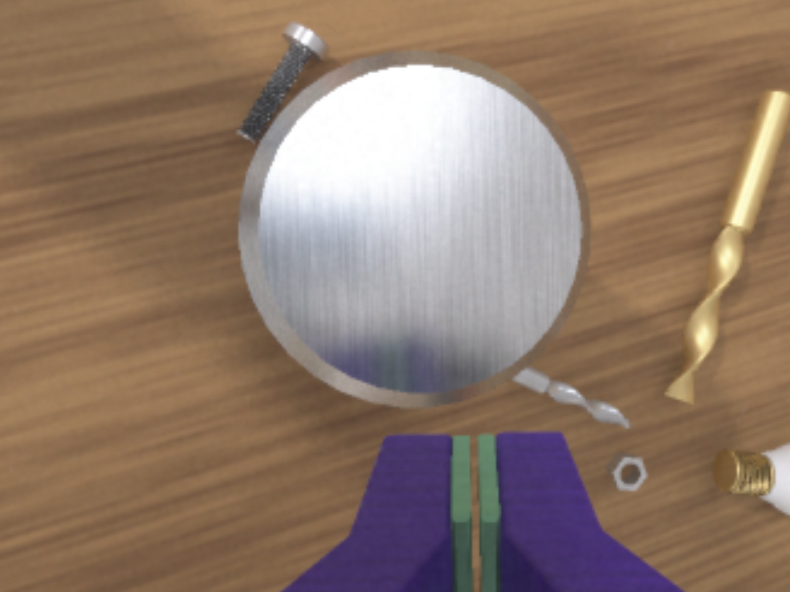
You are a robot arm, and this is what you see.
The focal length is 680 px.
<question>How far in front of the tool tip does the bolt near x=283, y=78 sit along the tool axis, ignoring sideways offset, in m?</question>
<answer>about 0.153 meters</answer>
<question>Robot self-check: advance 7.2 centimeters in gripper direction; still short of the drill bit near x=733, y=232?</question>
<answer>yes</answer>
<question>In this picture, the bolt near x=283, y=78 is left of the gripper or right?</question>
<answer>left</answer>
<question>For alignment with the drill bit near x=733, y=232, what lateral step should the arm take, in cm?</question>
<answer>right: 10.4 centimeters</answer>
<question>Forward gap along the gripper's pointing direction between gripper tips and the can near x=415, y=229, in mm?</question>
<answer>about 52 millimeters</answer>
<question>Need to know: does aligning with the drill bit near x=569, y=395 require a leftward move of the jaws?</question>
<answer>no</answer>
